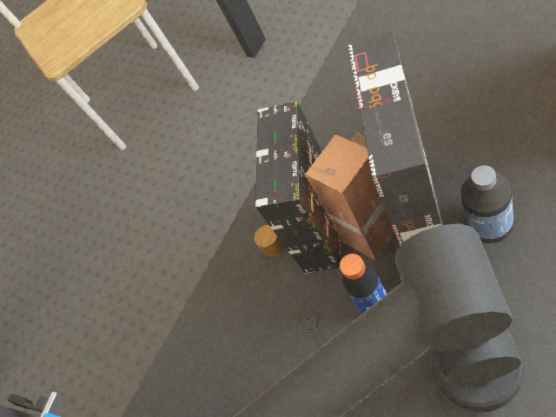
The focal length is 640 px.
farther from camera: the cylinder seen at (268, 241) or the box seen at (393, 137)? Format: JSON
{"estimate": "cylinder"}

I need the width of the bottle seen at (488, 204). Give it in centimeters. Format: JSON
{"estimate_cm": 6.2}

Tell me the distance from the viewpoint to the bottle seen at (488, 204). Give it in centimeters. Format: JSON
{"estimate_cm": 83.5}

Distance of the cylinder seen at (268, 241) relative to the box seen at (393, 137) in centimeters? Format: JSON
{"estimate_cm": 36.0}

